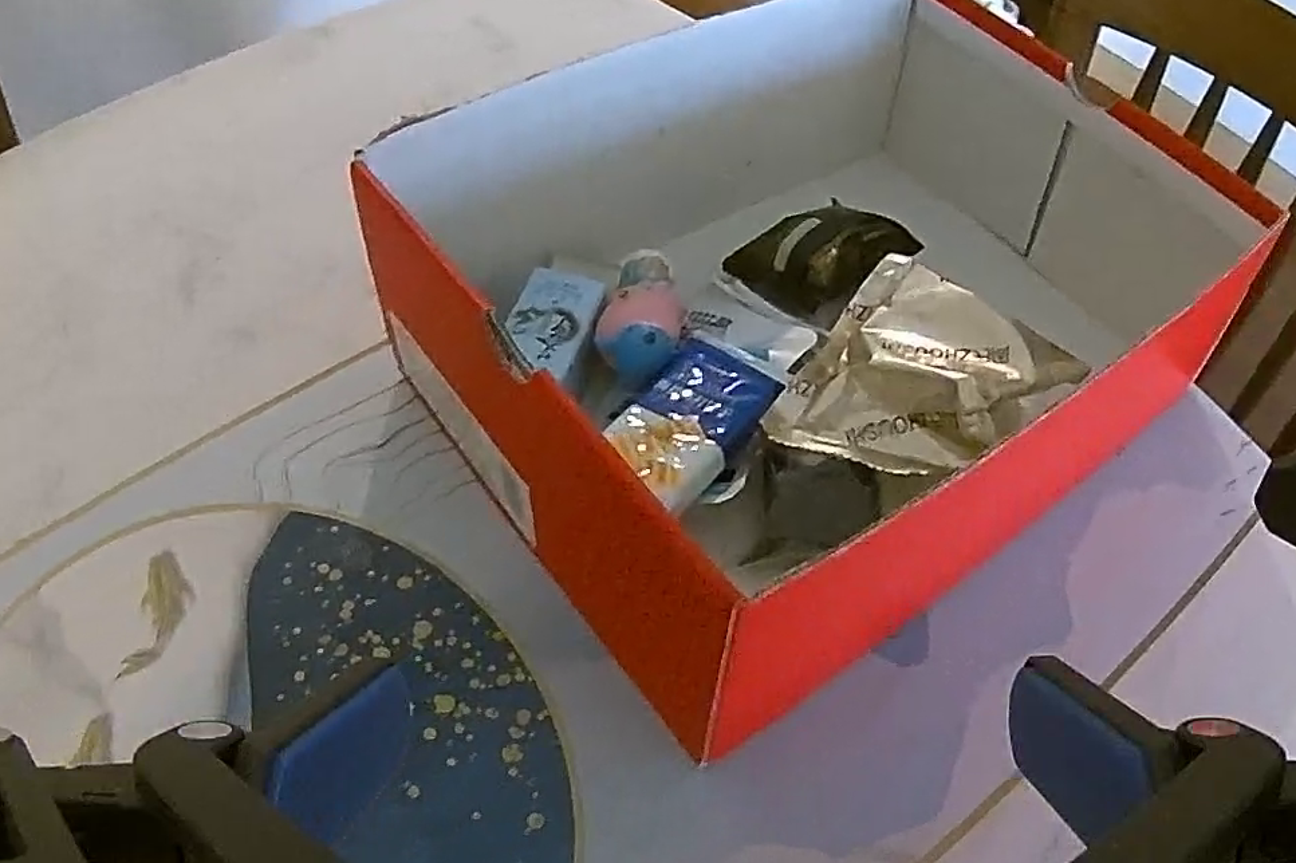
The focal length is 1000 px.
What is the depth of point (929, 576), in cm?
30.7
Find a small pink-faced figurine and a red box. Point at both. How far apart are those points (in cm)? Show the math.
Small pink-faced figurine: pixel (642, 319), depth: about 35.9 cm
Red box: pixel (1096, 228), depth: about 40.7 cm
Offset in the image plane: about 19.8 cm
Depth offset = 40.7 - 35.9 = 4.8 cm
Straight-line distance = sqrt(offset in the image plane^2 + depth offset^2) = sqrt(19.8^2 + 4.8^2) = 20.4 cm
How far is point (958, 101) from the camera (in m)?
0.437
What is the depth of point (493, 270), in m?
0.381
